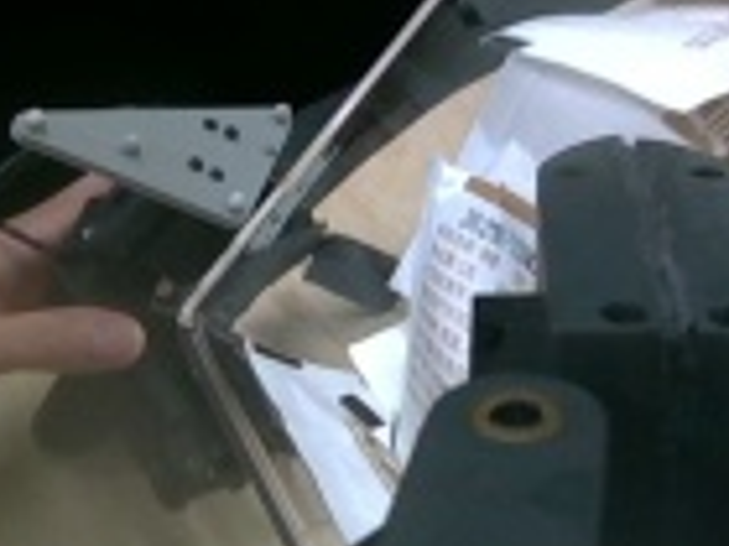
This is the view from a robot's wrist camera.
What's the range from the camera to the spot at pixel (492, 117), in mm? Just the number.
182

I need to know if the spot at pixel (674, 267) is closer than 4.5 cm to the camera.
no

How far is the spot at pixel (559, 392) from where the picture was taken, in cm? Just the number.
7.4

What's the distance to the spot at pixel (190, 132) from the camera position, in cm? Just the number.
38.0

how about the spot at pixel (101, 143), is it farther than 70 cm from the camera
no

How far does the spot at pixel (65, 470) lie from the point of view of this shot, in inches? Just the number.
18.6

